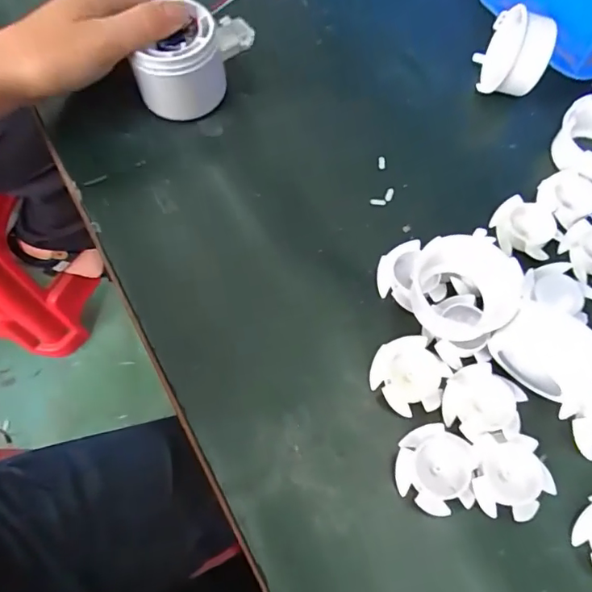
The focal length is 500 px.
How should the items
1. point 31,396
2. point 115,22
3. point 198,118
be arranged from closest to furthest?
point 115,22
point 198,118
point 31,396

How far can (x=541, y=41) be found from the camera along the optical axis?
0.31 metres

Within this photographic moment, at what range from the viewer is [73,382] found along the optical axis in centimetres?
101.9

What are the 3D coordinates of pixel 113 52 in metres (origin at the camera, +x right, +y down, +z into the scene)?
(-0.106, -0.142, 0.289)

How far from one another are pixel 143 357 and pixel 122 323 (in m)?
0.08

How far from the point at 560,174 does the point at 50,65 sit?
1.028 feet

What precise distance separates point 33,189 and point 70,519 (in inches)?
15.22

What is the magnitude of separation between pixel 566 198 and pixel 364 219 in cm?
12.8

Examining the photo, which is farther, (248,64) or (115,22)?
(248,64)

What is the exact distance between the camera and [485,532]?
242mm

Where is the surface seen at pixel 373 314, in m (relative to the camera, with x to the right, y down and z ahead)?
(0.045, 0.011, 0.290)

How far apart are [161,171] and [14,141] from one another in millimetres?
285

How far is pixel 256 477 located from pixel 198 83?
236 millimetres

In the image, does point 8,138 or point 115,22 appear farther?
point 8,138

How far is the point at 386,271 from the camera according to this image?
0.29 meters

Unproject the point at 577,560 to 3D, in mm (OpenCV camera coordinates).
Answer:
(136, 128, 240)

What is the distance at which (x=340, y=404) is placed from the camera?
268 mm

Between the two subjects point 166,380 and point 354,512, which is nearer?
point 354,512

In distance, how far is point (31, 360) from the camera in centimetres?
101.3

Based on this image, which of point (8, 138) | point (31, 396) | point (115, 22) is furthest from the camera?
point (31, 396)

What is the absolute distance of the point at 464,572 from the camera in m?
0.23

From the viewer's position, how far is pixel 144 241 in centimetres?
30.7

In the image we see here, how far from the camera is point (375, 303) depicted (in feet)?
0.96
